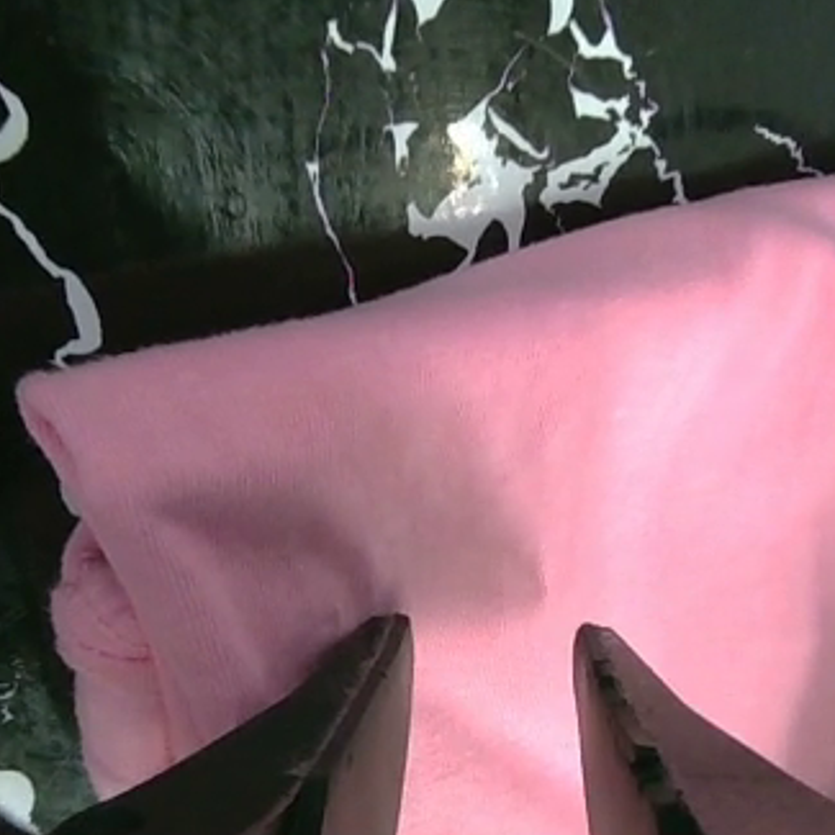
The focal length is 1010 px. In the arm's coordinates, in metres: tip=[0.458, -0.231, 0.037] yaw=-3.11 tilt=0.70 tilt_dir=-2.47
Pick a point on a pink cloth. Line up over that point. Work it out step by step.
Pink cloth: pixel (764, 432)
Where the gripper would land: (462, 618)
Error right in the image: about 0.063 m
Error up in the image: about 0.018 m
Image right, in the arm's axes = (cos(yaw), sin(yaw)) = (cos(-3.11), sin(-3.11)) = (-1.000, -0.032)
Image up, in the arm's axes = (-sin(yaw), cos(yaw)) = (0.032, -1.000)
Move = error right * image right + error up * image up = 0.063 * (-1.000, -0.032) + 0.018 * (0.032, -1.000) = (-0.062, -0.020) m
Goal = tip + move = (0.458, -0.231) + (-0.062, -0.020) = (0.396, -0.251) m
Distance to move = sqrt((-0.062)^2 + (-0.020)^2) = 0.065 m
Lined up already (within 0.02 m)? 0.065 >= 0.02, so no
